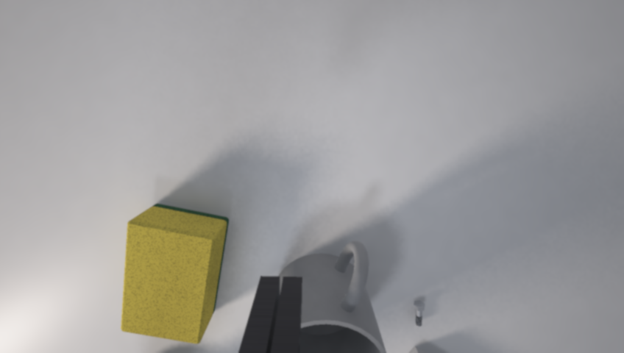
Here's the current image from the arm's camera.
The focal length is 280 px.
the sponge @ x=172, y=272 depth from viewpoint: 21.6 centimeters.
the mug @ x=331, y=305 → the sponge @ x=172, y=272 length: 12.3 centimeters.
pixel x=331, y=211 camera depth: 24.7 centimeters.
